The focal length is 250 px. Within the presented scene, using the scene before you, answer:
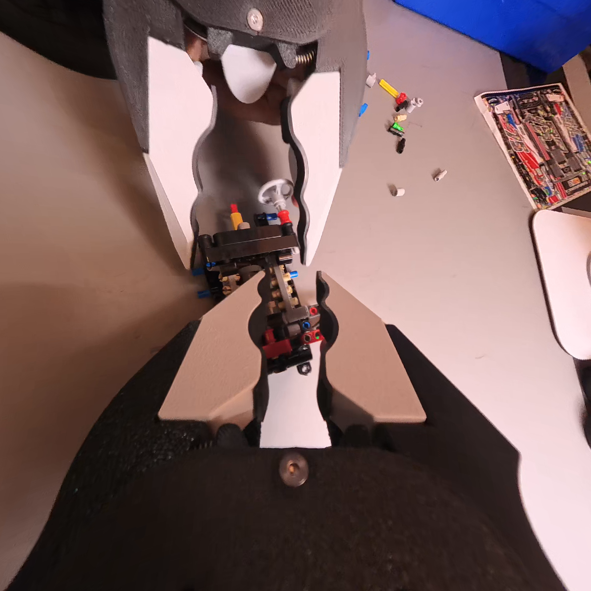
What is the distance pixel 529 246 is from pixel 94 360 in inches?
16.10

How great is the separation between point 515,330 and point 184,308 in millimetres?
301

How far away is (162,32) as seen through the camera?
0.309ft

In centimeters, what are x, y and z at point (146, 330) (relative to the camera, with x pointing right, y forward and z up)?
(-9.4, 15.7, -2.2)

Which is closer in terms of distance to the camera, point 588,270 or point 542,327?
point 542,327

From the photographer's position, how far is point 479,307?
23.6 centimetres

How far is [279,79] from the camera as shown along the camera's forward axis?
5.43 inches

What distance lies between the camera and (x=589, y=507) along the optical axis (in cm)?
22.2

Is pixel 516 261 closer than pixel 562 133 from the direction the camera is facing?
Yes

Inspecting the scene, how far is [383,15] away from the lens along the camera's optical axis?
0.941 feet

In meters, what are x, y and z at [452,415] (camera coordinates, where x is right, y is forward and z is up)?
(0.040, 0.063, -0.031)

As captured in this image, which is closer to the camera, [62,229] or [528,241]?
[62,229]

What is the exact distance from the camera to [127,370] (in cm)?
15.0

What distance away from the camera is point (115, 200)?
0.168m

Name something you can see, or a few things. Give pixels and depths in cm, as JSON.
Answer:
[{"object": "white tray", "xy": [563, 281], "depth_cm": 27.1}, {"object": "blue bin", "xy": [511, 29], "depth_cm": 31.0}, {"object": "instruction booklet", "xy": [540, 144], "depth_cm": 32.0}, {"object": "grey beam", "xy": [286, 297], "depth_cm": 14.9}]

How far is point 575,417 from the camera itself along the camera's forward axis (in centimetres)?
24.0

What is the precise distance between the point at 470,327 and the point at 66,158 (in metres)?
0.342

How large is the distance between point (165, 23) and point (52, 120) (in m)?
0.138
